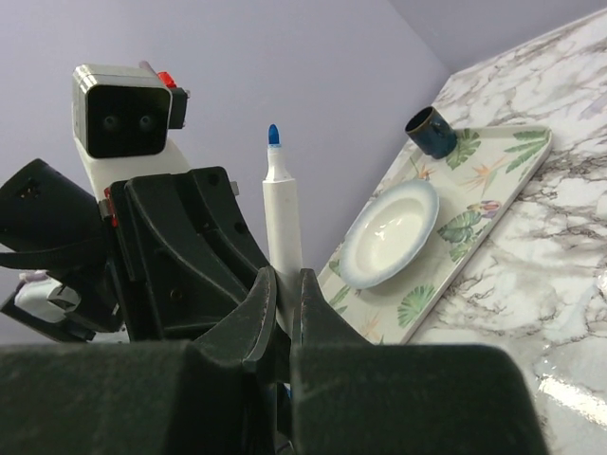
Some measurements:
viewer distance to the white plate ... 635 millimeters
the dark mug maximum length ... 92 millimeters
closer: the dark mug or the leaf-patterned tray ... the leaf-patterned tray
